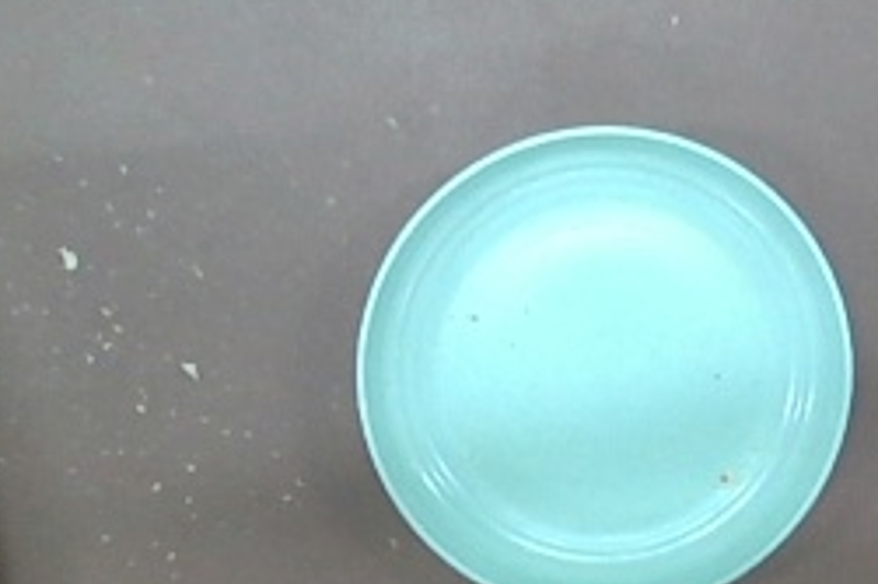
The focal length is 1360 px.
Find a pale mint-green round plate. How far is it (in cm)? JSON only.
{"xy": [603, 347], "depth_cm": 56.1}
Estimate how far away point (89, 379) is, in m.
0.564
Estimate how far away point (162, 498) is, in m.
0.576
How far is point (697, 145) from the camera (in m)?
0.521
